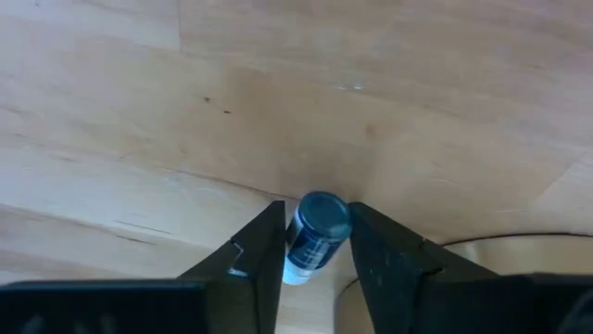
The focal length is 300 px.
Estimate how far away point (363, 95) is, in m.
0.076
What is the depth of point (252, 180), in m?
0.101
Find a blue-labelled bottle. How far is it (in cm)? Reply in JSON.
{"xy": [313, 239], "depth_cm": 9.3}
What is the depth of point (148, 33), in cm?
7.2
